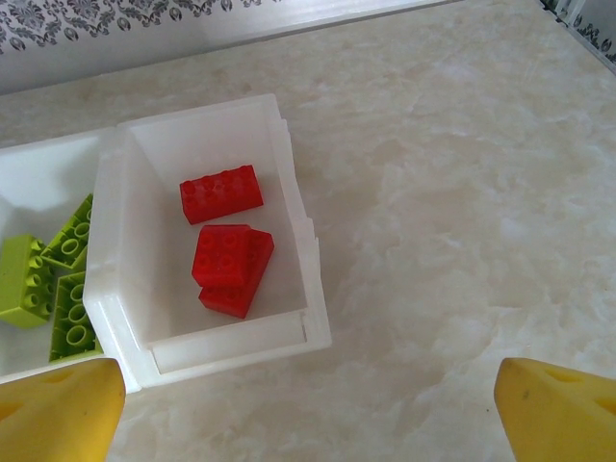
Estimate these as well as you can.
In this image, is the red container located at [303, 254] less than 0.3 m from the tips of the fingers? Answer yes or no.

yes

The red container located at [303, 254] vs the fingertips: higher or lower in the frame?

higher

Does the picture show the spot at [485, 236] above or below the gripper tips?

above

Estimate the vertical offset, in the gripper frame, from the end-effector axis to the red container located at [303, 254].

down: 0.031 m

